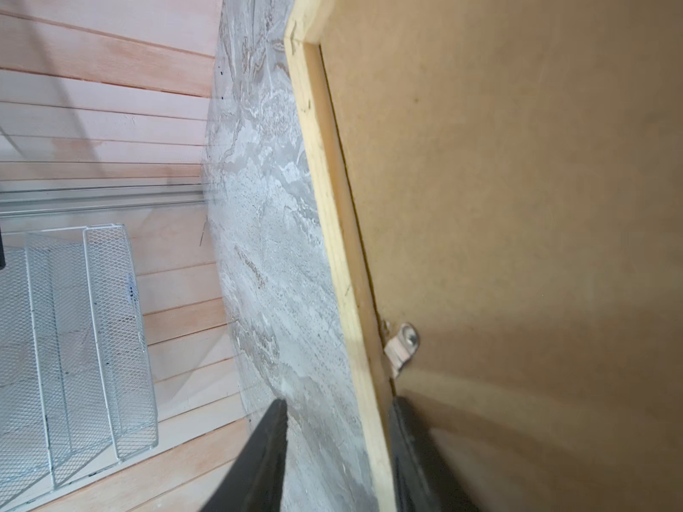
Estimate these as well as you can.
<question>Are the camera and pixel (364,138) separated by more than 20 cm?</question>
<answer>no</answer>
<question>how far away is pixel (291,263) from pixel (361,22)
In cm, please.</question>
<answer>14.4 cm</answer>
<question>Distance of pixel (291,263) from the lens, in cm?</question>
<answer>20.2 cm</answer>
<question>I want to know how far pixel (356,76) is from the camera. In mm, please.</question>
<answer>89 mm</answer>
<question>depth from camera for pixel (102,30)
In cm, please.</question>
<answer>25.3 cm</answer>
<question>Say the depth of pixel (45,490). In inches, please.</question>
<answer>17.9 in</answer>
